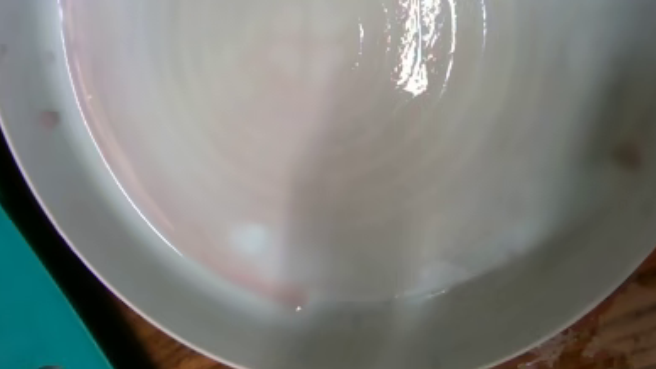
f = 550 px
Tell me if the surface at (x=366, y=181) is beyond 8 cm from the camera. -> Yes
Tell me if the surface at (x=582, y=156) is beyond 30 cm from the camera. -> No
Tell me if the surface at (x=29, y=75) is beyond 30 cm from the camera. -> No
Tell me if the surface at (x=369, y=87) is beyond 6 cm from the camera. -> Yes
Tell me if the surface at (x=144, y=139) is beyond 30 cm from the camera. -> No
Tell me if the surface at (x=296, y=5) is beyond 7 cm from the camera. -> Yes
